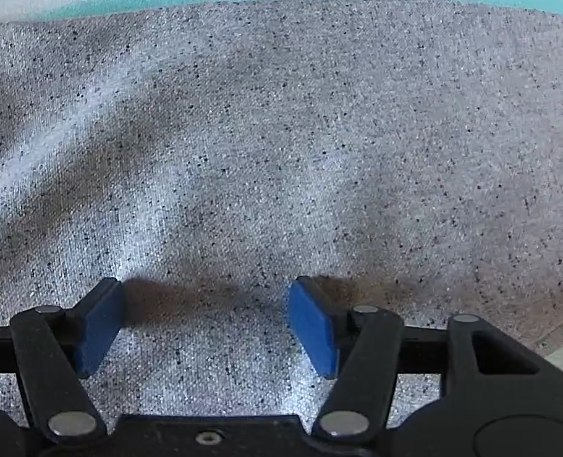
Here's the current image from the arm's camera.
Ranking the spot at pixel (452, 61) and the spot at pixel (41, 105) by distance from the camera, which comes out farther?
The spot at pixel (452, 61).

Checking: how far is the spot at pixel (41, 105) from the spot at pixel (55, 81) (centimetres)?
1.3 cm.

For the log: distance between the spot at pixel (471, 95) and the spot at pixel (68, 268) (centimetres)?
19.3 cm.

